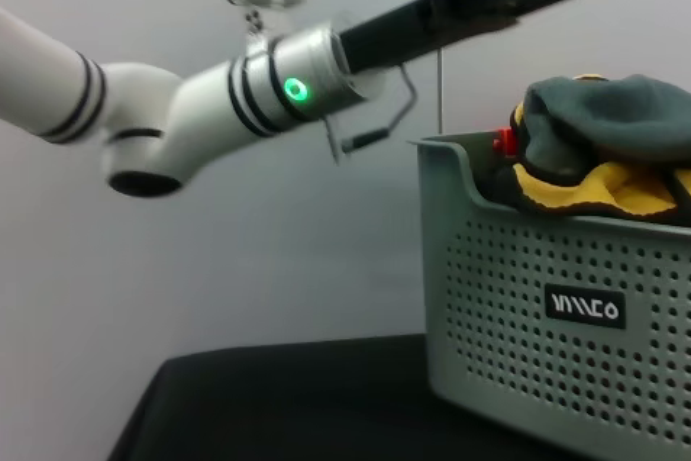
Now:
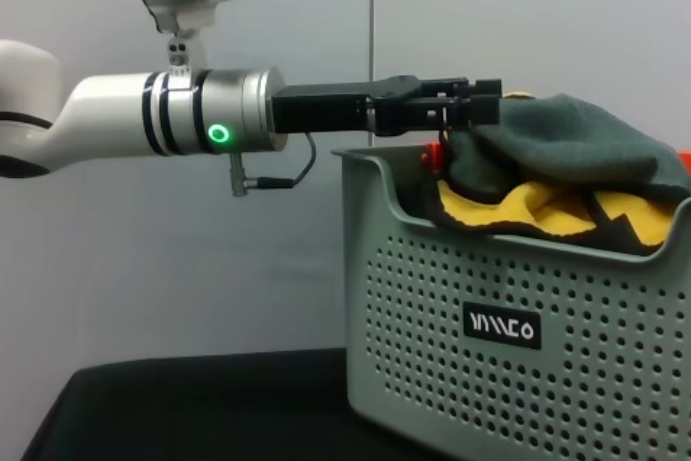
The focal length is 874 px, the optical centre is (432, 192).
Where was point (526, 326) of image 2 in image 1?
[610, 306]
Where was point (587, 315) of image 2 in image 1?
[673, 293]
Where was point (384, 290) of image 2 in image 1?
[464, 275]
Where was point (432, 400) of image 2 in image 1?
[515, 382]
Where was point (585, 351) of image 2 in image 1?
[673, 329]
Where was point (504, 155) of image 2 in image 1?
[581, 137]
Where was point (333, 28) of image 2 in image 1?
hidden
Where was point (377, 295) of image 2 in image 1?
[457, 280]
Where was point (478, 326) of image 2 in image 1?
[561, 308]
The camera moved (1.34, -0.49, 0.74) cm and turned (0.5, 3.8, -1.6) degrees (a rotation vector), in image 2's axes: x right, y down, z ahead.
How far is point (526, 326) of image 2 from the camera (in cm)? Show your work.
Same point in image 1: (610, 306)
Lens distortion: small
Without the rotation = (610, 306) rotated by (-0.5, -3.8, 1.6) degrees = (547, 317)
Parallax in x = 547 - 526 = 21 px
Pixels from centre = 547 - 432 = 115 px
Depth = (focal length * move right - pixels from centre * move ahead) / parallax = (874 * 1.34 - 115 * 0.74) / 21 = (1171.16 - 85.1) / 21 = 1086.06 / 21 = 51.7 cm
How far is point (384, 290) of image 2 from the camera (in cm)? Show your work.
Same point in image 1: (464, 275)
Lens distortion: small
Without the rotation = (464, 275) rotated by (-0.5, -3.8, 1.6) degrees = (404, 283)
Parallax in x = 404 - 384 = 20 px
Pixels from centre = 404 - 432 = -28 px
Depth = (focal length * move right - pixels from centre * move ahead) / parallax = (874 * 1.34 - (-28) * 0.74) / 20 = (1171.16 - (-20.72)) / 20 = 1191.88 / 20 = 59.6 cm
